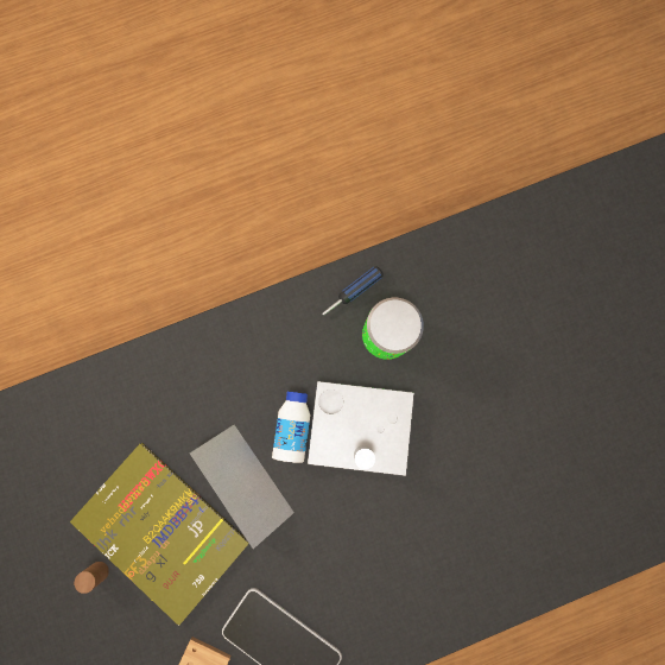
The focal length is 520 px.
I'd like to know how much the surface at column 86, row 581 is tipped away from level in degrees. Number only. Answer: 0
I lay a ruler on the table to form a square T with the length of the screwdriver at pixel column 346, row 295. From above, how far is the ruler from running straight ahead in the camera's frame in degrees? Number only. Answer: 38
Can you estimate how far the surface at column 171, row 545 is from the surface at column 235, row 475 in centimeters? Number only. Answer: 14
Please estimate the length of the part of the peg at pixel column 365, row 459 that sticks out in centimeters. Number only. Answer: 5
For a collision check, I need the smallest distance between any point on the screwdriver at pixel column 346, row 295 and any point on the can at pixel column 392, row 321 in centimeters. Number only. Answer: 3
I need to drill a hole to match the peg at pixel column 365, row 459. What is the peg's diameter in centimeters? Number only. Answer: 3
